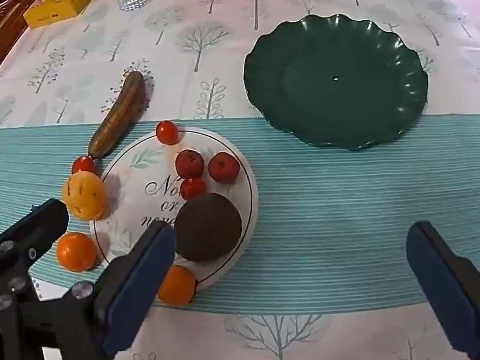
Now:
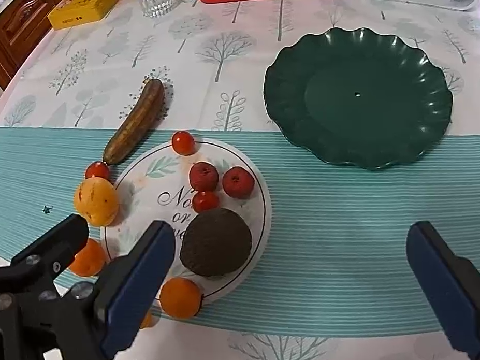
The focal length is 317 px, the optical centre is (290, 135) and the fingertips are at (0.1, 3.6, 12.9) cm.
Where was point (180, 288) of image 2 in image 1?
[174, 276]
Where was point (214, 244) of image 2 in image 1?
[204, 230]
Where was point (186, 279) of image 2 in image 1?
[179, 266]
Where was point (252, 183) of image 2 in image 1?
[237, 167]
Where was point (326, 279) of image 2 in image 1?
[316, 257]
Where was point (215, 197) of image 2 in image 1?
[202, 183]
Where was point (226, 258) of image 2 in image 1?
[217, 243]
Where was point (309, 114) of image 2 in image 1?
[289, 99]
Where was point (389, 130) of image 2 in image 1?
[367, 111]
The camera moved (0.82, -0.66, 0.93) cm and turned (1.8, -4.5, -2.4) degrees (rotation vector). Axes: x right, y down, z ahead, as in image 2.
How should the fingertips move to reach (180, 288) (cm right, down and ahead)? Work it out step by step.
Match in image 1: (174, 276)
Lens distortion: significant, but it mostly cancels in the depth
With the camera's turn undone = (174, 276) rotated by (-1.8, 4.5, 2.4) degrees = (194, 280)
Shift in x = 194 − 180 = 14 px
Pixels from centre = 194 − 290 = -96 px
Depth = (focal length × move right − pixels from centre × move ahead) ÷ shift = (317 × 0.82 − (-96) × 0.93) ÷ 14 = (259.94 − (-89.28)) ÷ 14 = 349.22 ÷ 14 = 24.9 cm
Right of the camera ≈ -9.9 cm
Down from the camera ≈ 13.7 cm
From the fingertips = (right, down, depth) − fingertips = (-9.9, 13.7, 24.9) − (0.1, 3.6, 12.9) = (-10.0, 10.1, 12.0) cm
Between the fingers? no
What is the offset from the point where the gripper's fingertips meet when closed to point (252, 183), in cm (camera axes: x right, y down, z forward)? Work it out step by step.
Match in image 1: (237, 167)
Lens distortion: small
With the camera's turn undone = (237, 167) rotated by (-1.8, 4.5, 2.4) degrees = (261, 175)
Shift in x = 261 − 252 = 9 px, too small to triangulate
Estimated depth ≈ 32.3 cm
Right of the camera = (x − centre x) × depth ÷ focal length = (252 − 290) × 32.3 ÷ 317 = -3.9 cm
Down from the camera = (y − centre y) × depth ÷ focal length = (183 − 135) × 32.3 ÷ 317 = 4.9 cm
From the fingertips = (right, down, depth) − fingertips = (-3.9, 4.9, 32.3) − (0.1, 3.6, 12.9) = (-4.0, 1.3, 19.4) cm
Between the fingers? no
